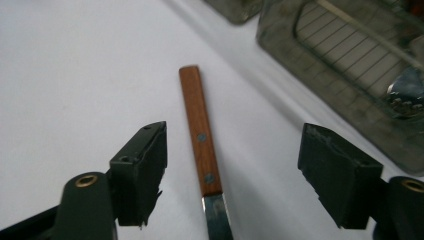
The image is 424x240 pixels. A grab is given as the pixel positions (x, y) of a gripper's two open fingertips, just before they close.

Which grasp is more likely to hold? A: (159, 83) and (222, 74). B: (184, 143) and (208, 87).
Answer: A

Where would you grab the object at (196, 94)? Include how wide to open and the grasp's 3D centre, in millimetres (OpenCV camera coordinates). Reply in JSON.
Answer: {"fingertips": [[170, 114], [221, 104]], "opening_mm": 38, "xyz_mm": [-11, -8, 159]}

